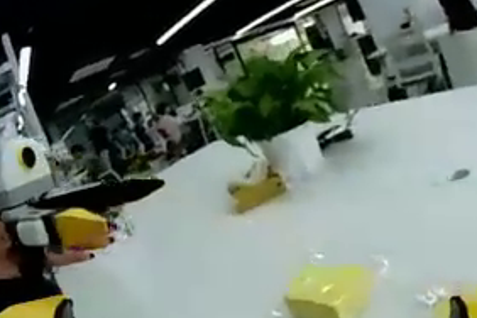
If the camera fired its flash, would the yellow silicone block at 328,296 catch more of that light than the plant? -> Yes
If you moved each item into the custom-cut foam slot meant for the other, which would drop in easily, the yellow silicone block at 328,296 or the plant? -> The yellow silicone block
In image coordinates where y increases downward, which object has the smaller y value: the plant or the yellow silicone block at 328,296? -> The plant
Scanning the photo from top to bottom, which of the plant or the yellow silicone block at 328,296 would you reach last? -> The yellow silicone block
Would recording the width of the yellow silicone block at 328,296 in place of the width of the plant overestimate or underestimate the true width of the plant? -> Underestimate
